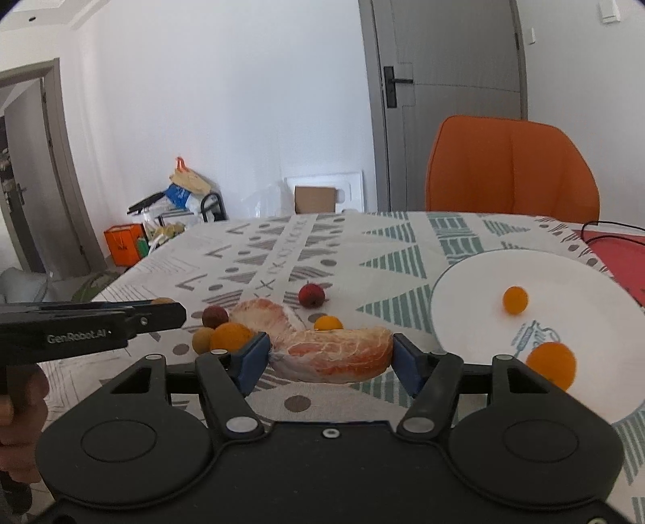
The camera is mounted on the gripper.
Input: Camera distance of the spot at pixel x=88, y=292?
A: 2.62 m
B: 1.82 m
C: 3.77 m
Output: B: 1.82 m
Input: Camera distance of the spot at pixel x=294, y=121?
A: 0.99 m
B: 0.64 m
C: 1.53 m
Output: C: 1.53 m
Input: Camera distance of the spot at pixel x=104, y=260?
A: 6.69 m
B: 3.77 m
C: 2.12 m
Output: C: 2.12 m
Input: Camera distance of the spot at pixel x=329, y=134?
A: 0.78 m
B: 1.53 m
C: 2.98 m
Output: B: 1.53 m
